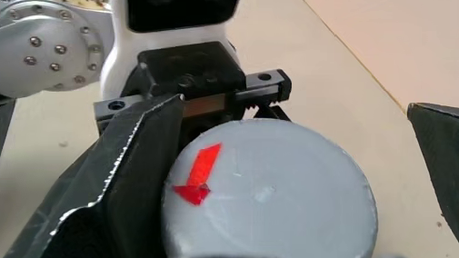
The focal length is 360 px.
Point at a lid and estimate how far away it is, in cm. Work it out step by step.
Position in the image: (268, 207)
Opposite edges: (166, 181), (376, 221)
Apparent span = sqrt((376 - 166)^2 + (221 - 181)^2) = 214 px
Actual span ≈ 4.9 cm
Distance = focal length * actual span / apparent span = 360 * 4.9 / 214 = 8.2 cm
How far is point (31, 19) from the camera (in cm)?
17.5
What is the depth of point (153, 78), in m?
0.129
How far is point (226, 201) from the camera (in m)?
0.078
